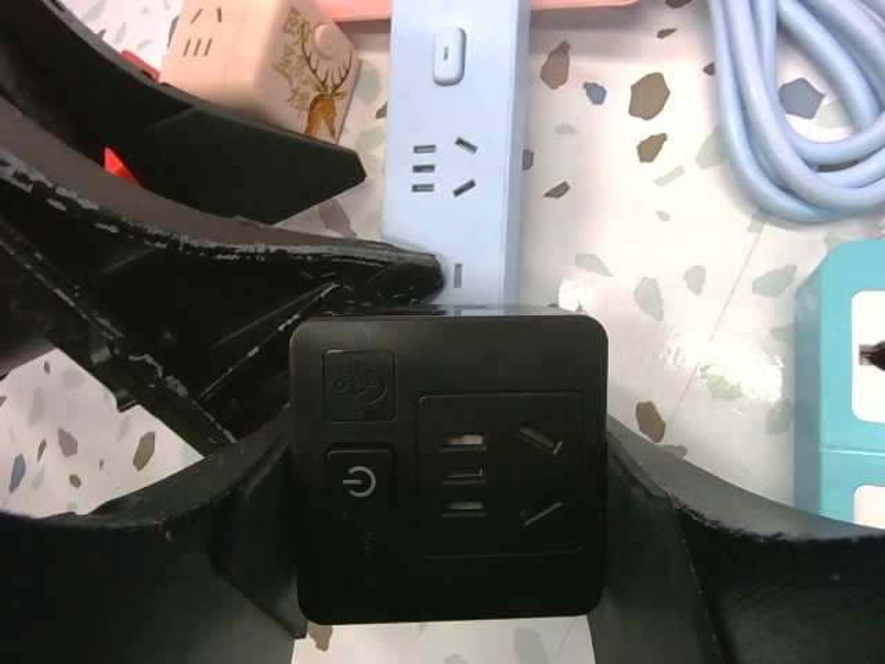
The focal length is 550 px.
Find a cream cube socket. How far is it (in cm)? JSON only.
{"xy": [271, 61], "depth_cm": 21.1}
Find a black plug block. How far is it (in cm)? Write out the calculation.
Position in the image: (450, 443)
Edge pixels: (447, 308), (455, 618)
Size in the image = sqrt((455 - 447)^2 + (618 - 308)^2) = 310 px
Physical size ≈ 5.8 cm
Depth = focal length * physical size / size in the image = 550 * 5.8 / 310 = 10.3 cm
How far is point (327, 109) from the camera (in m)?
0.243
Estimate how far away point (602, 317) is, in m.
0.195
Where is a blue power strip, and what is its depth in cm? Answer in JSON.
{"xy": [840, 303], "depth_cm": 14.2}
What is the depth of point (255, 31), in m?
0.209
